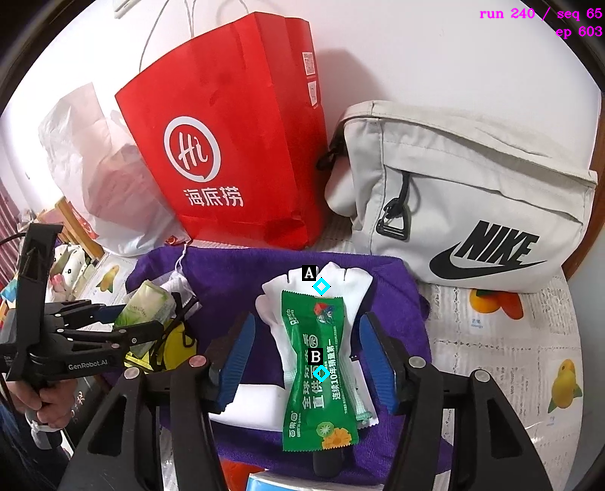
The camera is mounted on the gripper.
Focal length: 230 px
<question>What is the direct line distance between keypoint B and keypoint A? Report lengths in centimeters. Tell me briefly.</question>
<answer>Straight-line distance, keypoint B to keypoint A: 7 centimeters.</answer>
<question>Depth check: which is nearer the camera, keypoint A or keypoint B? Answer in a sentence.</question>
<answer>Of the two, keypoint A and keypoint B, the one nearest the camera is keypoint B.</answer>
